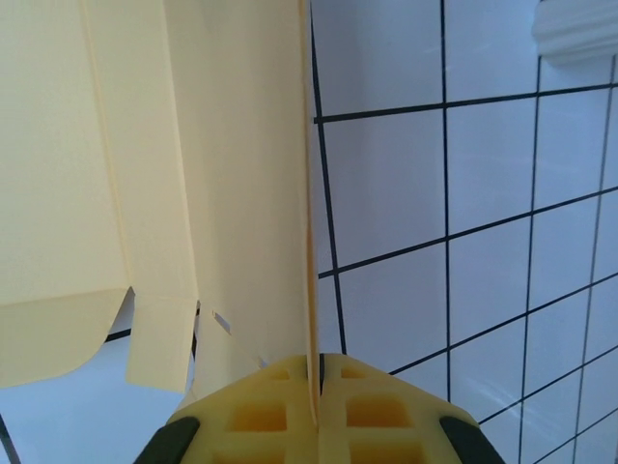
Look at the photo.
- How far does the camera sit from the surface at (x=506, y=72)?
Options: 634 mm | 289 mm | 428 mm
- 289 mm
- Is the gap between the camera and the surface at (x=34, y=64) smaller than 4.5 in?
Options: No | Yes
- No
